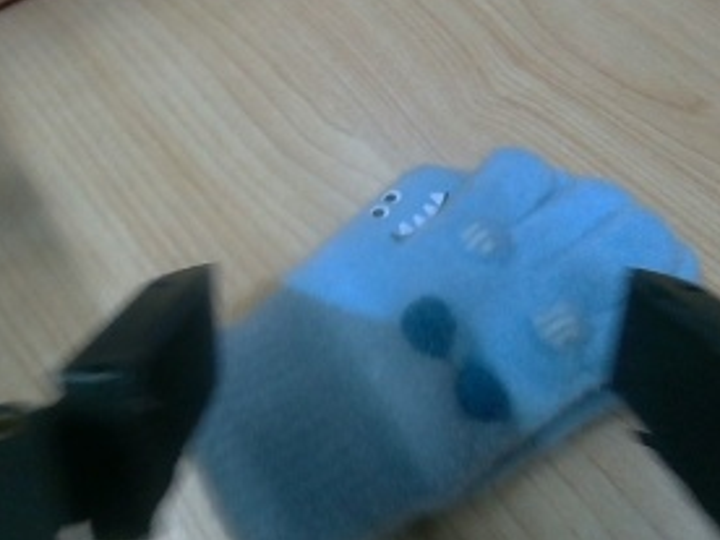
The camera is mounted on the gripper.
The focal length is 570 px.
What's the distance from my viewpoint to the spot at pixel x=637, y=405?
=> 8.5 centimetres
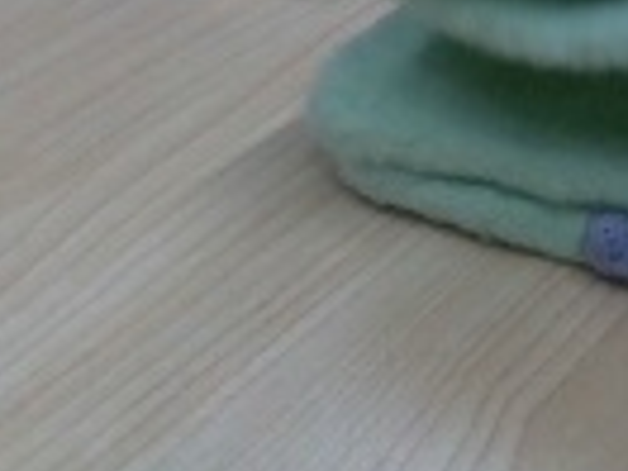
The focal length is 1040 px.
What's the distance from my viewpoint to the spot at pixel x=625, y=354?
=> 18.8 centimetres
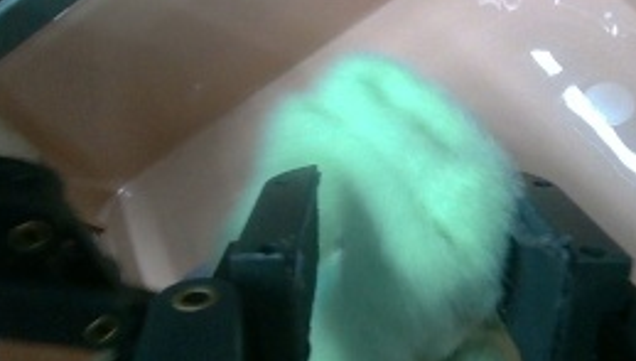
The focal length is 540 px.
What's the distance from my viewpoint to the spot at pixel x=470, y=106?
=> 18.6 centimetres
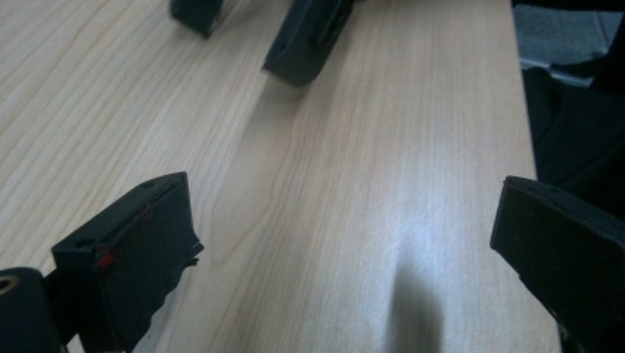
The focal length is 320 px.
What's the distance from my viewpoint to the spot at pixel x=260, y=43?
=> 18.7 centimetres
